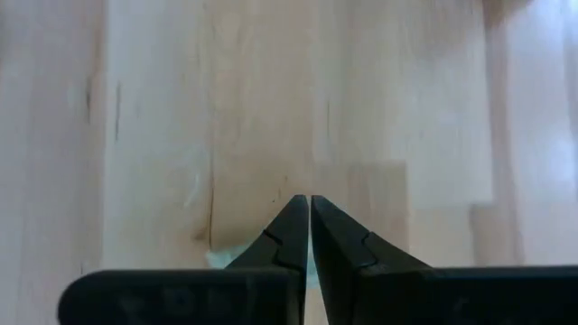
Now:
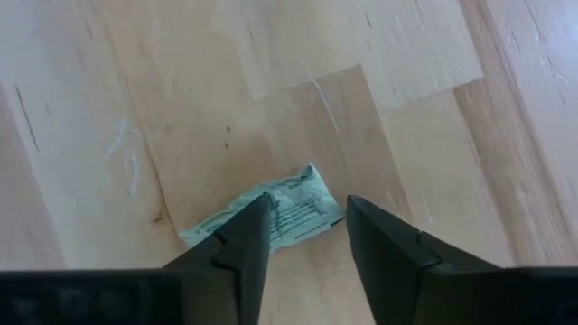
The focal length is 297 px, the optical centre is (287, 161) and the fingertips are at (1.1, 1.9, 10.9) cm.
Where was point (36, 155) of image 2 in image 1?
[114, 150]
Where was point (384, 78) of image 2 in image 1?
[421, 180]
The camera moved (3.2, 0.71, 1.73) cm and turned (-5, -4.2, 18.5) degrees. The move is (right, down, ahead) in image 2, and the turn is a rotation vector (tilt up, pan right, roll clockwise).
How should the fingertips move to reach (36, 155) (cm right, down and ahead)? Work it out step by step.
Match in image 1: (114, 150)
Lens distortion: small
Without the rotation = (114, 150) rotated by (5, 4.2, -18.5) degrees = (143, 175)
Parallax in x = 143 − 36 = 107 px
Pixels from centre = 143 − 287 = -144 px
Depth = (focal length × move right − pixels from centre × move ahead) ÷ parallax = (297 × 3.2 − (-144) × 1.73) ÷ 107 = (950.4 − (-249.12)) ÷ 107 = 1199.52 ÷ 107 = 11.2 cm
Right of the camera = (x − centre x) × depth ÷ focal length = (36 − 287) × 11.2 ÷ 297 = -9.5 cm
Down from the camera = (y − centre y) × depth ÷ focal length = (155 − 161) × 11.2 ÷ 297 = -0.2 cm
From the fingertips = (right, down, depth) − fingertips = (-9.5, -0.2, 11.2) − (1.1, 1.9, 10.9) = (-10.6, -2.1, 0.3) cm
Between the fingers? no
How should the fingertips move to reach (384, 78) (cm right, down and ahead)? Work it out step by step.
Match in image 1: (421, 180)
Lens distortion: small
Without the rotation = (421, 180) rotated by (5, 4.2, -18.5) degrees = (443, 106)
Parallax in x = 443 − 384 = 59 px
Pixels from centre = 443 − 287 = 156 px
Depth = (focal length × move right − pixels from centre × move ahead) ÷ parallax = (297 × 3.2 − 156 × 1.73) ÷ 59 = (950.4 − 269.88) ÷ 59 = 680.52 ÷ 59 = 11.5 cm
Right of the camera = (x − centre x) × depth ÷ focal length = (384 − 287) × 11.5 ÷ 297 = 3.8 cm
Down from the camera = (y − centre y) × depth ÷ focal length = (78 − 161) × 11.5 ÷ 297 = -3.2 cm
From the fingertips = (right, down, depth) − fingertips = (3.8, -3.2, 11.5) − (1.1, 1.9, 10.9) = (2.7, -5.1, 0.6) cm
Between the fingers? no
